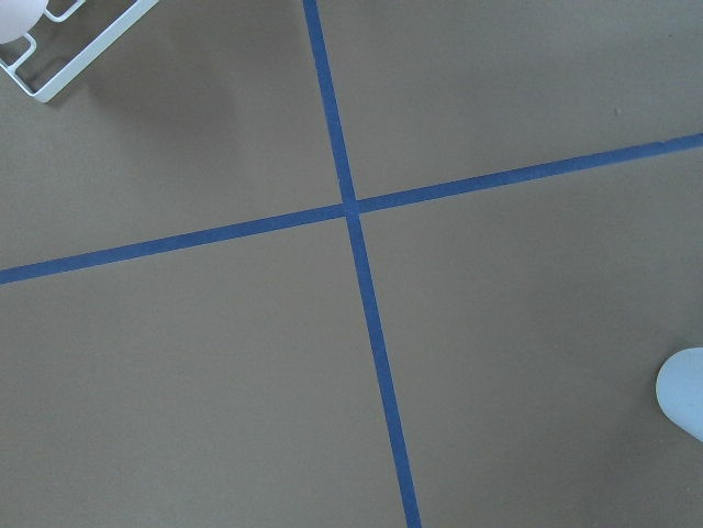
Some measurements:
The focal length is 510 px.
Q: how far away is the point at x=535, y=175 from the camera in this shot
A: 37.1 cm
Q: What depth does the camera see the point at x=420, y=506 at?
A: 36.2 cm
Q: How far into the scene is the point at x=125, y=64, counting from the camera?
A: 37.2 cm
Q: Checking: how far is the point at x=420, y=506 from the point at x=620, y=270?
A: 22.2 cm
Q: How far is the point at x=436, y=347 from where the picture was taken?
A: 36.6 cm
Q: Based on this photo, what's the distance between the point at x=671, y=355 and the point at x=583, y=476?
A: 10.8 cm
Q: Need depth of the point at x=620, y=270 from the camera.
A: 36.9 cm
